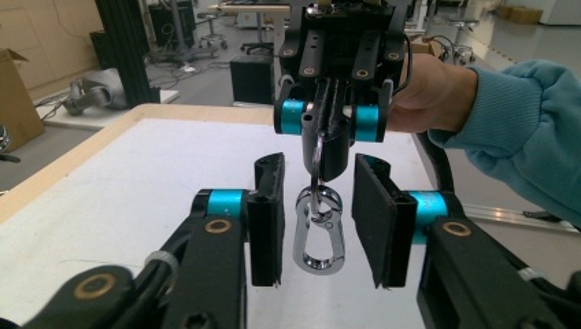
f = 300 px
Question: Do you have the silver carabiner in sight?
Answer: yes

